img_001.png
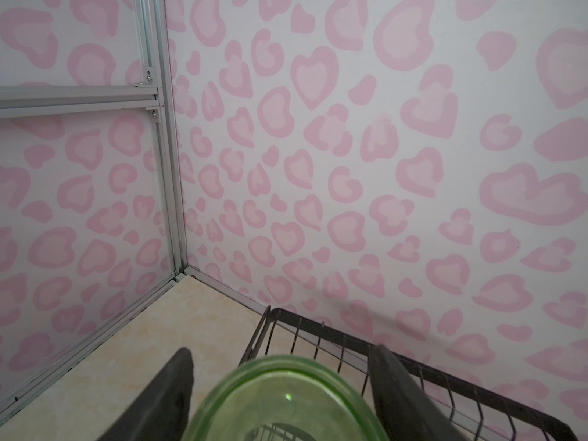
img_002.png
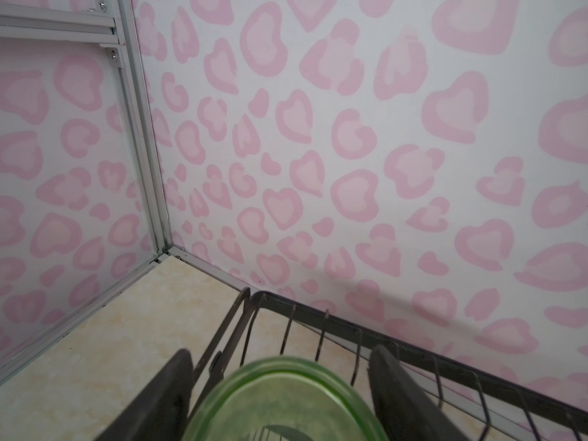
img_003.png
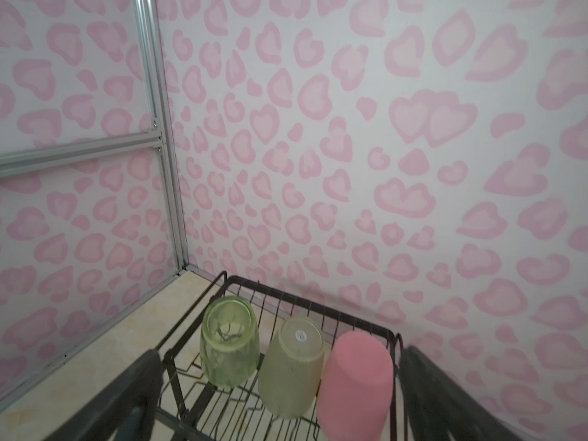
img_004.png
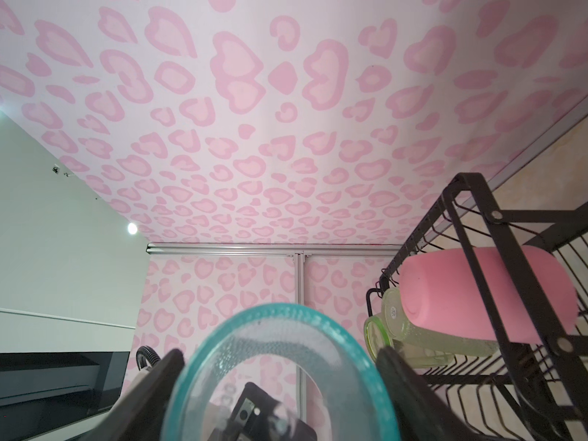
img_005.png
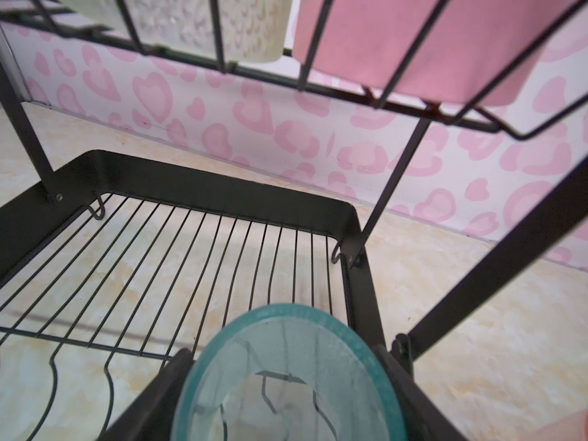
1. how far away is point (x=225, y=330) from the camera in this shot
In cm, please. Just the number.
7
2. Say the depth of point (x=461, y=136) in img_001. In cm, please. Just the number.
33
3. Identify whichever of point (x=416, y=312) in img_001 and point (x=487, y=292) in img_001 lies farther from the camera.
point (x=416, y=312) in img_001
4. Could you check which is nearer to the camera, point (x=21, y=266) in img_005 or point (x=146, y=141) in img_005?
point (x=21, y=266) in img_005
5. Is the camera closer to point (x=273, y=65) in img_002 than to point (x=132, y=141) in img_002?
yes
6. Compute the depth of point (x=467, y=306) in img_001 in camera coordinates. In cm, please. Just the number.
40
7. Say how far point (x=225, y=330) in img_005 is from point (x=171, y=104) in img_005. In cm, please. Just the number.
43
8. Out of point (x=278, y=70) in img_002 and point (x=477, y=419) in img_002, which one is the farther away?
point (x=477, y=419) in img_002
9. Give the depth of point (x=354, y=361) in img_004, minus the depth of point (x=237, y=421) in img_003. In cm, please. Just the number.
-37
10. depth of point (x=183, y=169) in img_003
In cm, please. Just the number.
68
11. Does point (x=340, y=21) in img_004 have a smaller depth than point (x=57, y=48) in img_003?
yes
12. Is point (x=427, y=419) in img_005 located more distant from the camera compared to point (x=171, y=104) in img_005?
no
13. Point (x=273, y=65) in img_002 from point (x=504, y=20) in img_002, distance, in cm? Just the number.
23
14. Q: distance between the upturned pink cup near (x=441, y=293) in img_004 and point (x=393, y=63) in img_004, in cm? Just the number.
29
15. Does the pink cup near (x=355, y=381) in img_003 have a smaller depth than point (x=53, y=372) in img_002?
yes
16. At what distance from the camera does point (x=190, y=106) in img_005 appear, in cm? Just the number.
40
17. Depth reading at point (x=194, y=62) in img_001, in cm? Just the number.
43
